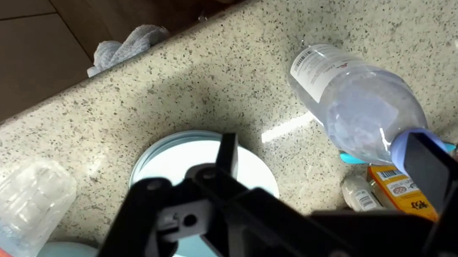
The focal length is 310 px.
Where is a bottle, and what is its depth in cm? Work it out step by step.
Location: (360, 101)
Edge pixels: (326, 134), (401, 78)
Size in the image = √((401 - 326)² + (134 - 78)²) = 94 px
Actual size ≈ 7.7 cm
Distance = focal length × actual size / size in the image = 310 × 7.7 / 94 = 25.4 cm
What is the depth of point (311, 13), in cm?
40.4
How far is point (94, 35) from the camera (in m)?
1.15
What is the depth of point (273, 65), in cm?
42.2
